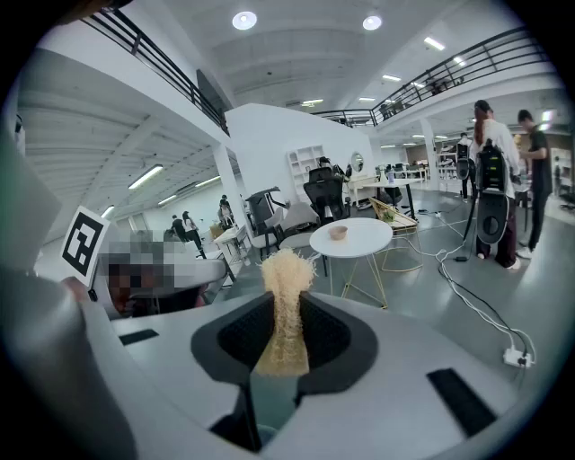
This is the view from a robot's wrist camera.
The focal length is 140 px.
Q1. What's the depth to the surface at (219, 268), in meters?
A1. around 0.140 meters

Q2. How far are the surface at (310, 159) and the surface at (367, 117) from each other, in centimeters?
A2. around 422.9 centimeters

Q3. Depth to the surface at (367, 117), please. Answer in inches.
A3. around 174.4 inches

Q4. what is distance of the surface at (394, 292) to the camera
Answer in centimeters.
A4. around 95.2 centimeters

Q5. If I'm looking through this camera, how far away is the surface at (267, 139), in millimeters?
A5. around 3322 millimeters

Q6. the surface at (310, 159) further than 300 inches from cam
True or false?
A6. false

